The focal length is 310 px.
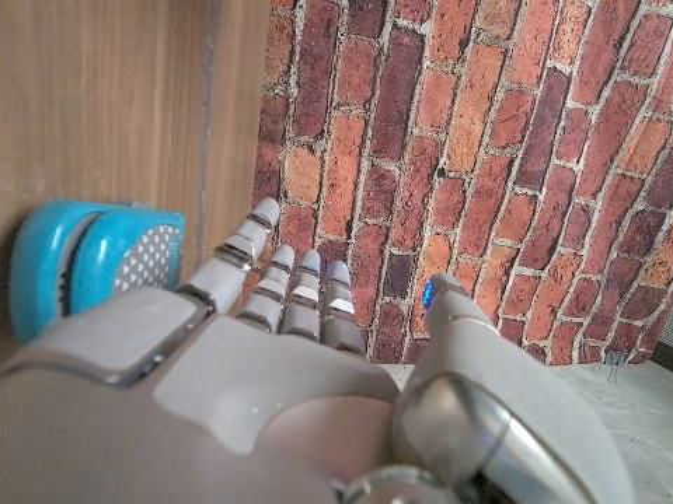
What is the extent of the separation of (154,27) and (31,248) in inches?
5.28

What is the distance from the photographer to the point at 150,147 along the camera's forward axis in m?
0.178

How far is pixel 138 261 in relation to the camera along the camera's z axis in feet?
0.390

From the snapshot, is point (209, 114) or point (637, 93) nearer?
point (209, 114)

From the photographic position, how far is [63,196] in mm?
118

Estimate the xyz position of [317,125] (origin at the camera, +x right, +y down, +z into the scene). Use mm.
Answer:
(-32, -197, 532)

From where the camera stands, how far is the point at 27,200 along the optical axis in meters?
0.103

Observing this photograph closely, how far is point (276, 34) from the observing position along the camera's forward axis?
0.490 metres

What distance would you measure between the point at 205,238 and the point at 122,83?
16.9 cm

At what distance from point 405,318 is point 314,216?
0.885 ft

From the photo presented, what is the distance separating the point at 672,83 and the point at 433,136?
1.380 feet

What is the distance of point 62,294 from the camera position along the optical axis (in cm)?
9.6

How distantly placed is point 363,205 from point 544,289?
42.8cm

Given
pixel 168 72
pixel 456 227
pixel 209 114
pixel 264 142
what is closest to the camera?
pixel 168 72

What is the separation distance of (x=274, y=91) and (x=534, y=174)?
0.489 metres

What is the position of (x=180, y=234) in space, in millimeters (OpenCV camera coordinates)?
(-80, -8, 159)

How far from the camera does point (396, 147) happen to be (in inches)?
21.93

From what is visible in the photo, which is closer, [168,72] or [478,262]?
[168,72]

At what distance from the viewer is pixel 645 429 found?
78.0 centimetres

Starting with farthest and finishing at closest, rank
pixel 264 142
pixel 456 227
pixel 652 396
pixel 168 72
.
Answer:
pixel 652 396 > pixel 456 227 > pixel 264 142 > pixel 168 72

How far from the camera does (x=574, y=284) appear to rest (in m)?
0.668

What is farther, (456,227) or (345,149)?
(456,227)

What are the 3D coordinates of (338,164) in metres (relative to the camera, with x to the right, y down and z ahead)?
(0.003, -0.142, 0.553)
